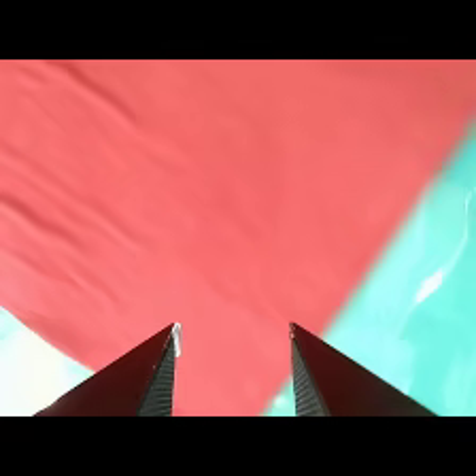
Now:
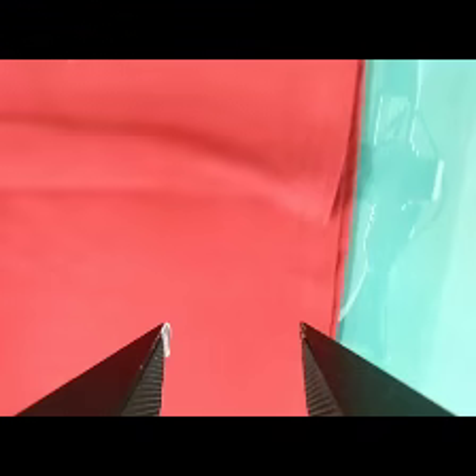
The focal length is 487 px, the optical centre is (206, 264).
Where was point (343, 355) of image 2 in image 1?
on the gripper
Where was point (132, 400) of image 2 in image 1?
on the gripper
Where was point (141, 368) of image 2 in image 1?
on the gripper
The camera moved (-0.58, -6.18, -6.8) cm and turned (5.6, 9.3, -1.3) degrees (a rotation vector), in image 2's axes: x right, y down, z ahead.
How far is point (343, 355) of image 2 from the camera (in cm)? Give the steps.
Match in image 1: it moves with the camera, so can't triangulate
Estimated depth ≈ 14.0 cm
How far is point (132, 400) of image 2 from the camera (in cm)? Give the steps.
Match in image 1: it moves with the camera, so can't triangulate
Estimated depth ≈ 12.1 cm
